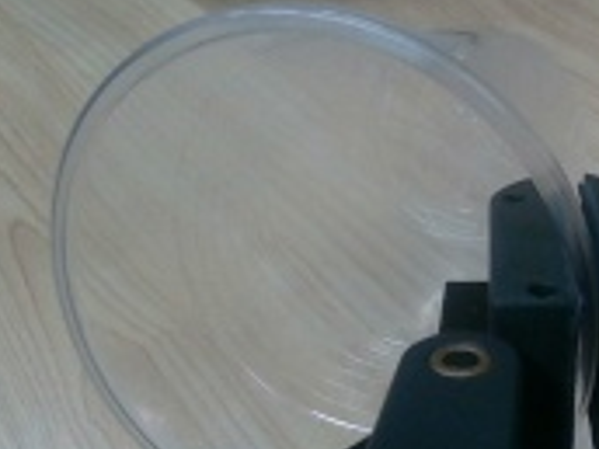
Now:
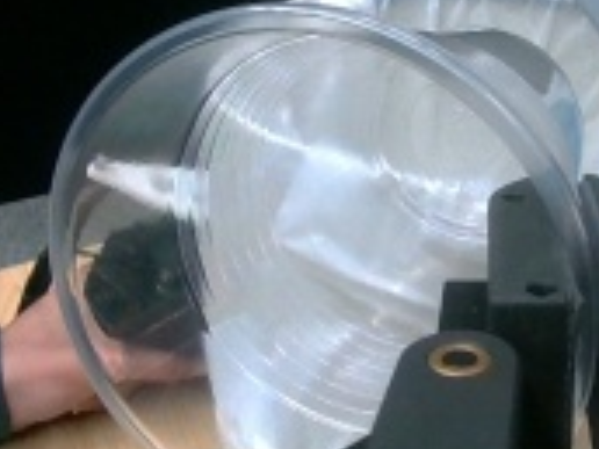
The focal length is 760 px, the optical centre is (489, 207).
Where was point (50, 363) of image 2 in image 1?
out of view
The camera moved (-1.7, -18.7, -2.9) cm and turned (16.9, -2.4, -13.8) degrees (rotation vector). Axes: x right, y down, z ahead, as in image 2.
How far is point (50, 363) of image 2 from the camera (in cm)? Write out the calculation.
Same point in image 1: out of view, so can't triangulate
Estimated depth ≈ 39.1 cm
